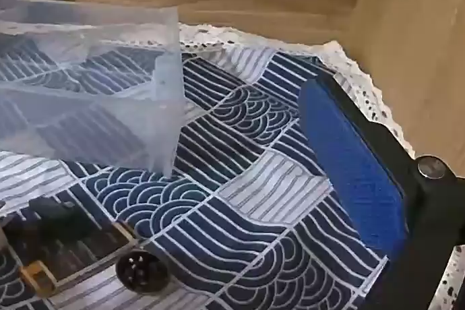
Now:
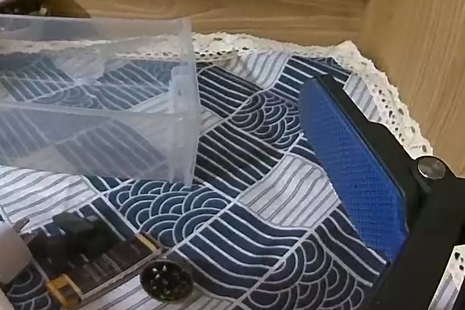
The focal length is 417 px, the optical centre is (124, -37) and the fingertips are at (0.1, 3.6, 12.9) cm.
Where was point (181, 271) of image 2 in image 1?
[158, 263]
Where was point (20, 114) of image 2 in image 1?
[2, 95]
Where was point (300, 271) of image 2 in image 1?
[279, 268]
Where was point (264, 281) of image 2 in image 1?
[242, 276]
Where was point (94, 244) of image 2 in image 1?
[70, 231]
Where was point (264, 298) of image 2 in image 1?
[241, 294]
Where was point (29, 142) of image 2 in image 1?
[9, 124]
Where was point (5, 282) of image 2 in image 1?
out of view
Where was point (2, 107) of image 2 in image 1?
out of view
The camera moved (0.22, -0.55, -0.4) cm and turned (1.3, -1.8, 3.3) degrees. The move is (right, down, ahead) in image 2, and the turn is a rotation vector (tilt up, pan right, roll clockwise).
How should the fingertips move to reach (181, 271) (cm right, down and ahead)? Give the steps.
Same point in image 1: (158, 263)
Lens distortion: too large to triangulate
Depth ≈ 20.8 cm
Right of the camera ≈ 3.6 cm
Down from the camera ≈ 19.5 cm
Offset = (right, down, depth) - fingertips = (3.6, 19.5, 20.8) - (0.1, 3.6, 12.9) = (3.5, 15.9, 7.9) cm
Would closing now pinch that exact spot? no
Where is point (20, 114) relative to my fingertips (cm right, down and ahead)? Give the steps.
Same point in image 1: (2, 95)
Lens distortion: too large to triangulate
Depth ≈ 29.0 cm
Right of the camera ≈ -7.7 cm
Down from the camera ≈ 11.2 cm
Offset = (right, down, depth) - fingertips = (-7.7, 11.2, 29.0) - (0.1, 3.6, 12.9) = (-7.8, 7.6, 16.1) cm
Would closing now pinch that exact spot? no
